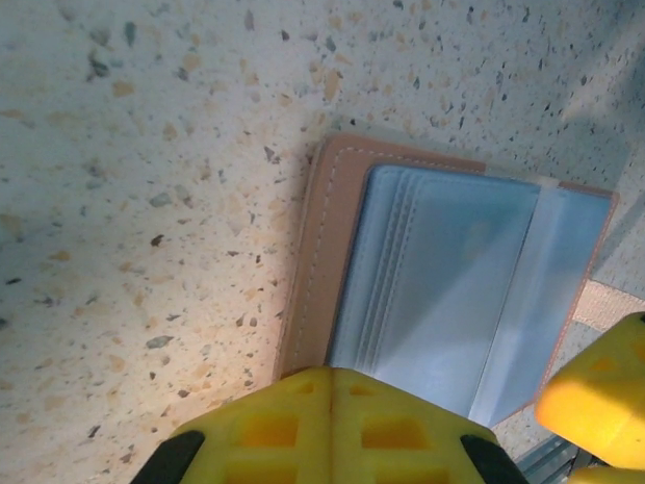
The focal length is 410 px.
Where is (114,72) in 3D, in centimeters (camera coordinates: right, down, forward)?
(-3.0, -2.5, 5.8)

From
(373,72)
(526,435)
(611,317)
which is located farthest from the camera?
(526,435)

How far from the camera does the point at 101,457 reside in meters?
0.076

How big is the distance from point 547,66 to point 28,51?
131 millimetres

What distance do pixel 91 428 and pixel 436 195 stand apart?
8.4cm

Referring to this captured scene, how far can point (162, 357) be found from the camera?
0.077m

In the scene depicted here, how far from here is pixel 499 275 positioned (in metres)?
0.122

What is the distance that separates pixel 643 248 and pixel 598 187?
0.108m

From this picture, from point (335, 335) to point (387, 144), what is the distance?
0.044 m

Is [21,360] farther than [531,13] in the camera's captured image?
No

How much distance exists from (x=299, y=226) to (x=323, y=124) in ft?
0.070

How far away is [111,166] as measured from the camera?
2.44 inches

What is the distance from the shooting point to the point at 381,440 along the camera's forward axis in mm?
71

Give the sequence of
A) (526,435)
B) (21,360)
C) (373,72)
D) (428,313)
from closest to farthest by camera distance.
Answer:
(21,360) < (373,72) < (428,313) < (526,435)

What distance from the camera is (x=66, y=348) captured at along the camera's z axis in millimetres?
66

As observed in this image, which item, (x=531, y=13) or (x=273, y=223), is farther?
(x=531, y=13)

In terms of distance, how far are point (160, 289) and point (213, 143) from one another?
0.028 meters

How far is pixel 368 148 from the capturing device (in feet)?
0.270

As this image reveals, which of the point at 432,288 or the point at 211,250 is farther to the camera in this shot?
the point at 432,288

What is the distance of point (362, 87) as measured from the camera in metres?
0.085

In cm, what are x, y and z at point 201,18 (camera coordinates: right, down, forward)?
(-1.9, -3.5, 6.3)

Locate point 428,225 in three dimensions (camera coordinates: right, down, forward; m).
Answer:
(0.025, -0.004, 0.094)

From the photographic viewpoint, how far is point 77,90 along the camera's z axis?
5.6cm
